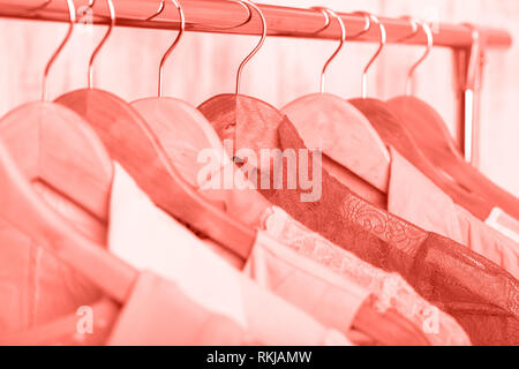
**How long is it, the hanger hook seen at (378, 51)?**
It's 85 mm long.

